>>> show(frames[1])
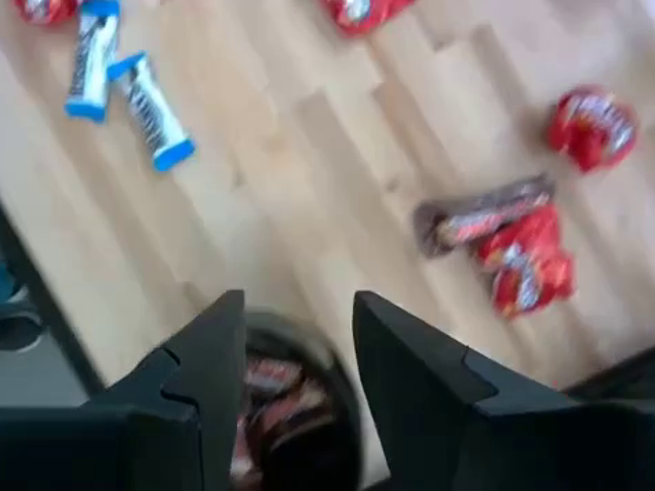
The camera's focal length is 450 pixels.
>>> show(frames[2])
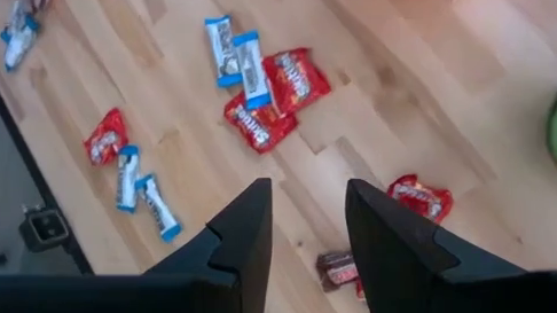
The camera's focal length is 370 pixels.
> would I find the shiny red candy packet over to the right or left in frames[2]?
left
